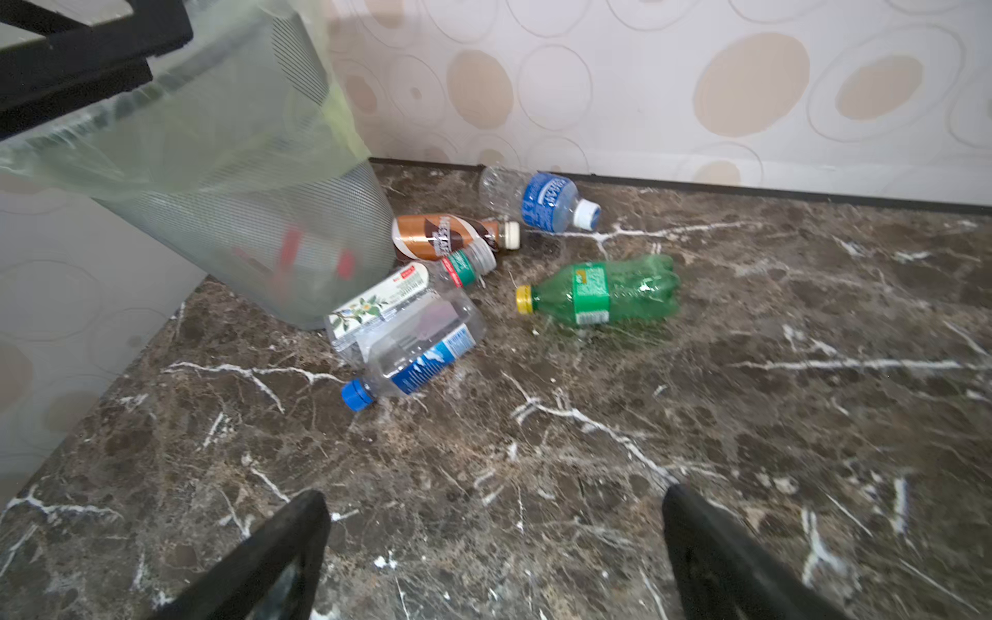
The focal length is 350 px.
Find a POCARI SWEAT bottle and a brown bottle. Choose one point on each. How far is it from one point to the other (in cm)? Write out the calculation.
POCARI SWEAT bottle: pixel (542, 199), depth ≈ 42.0 cm
Brown bottle: pixel (432, 235), depth ≈ 43.4 cm
Gap across the image ≈ 14.2 cm
Depth gap = 43.4 - 42.0 = 1.4 cm
Distance = √(gap across the image² + depth gap²) = √(14.2² + 1.4²) = 14.3 cm
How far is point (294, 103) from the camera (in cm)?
27.4
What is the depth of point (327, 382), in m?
0.420
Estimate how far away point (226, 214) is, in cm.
29.9
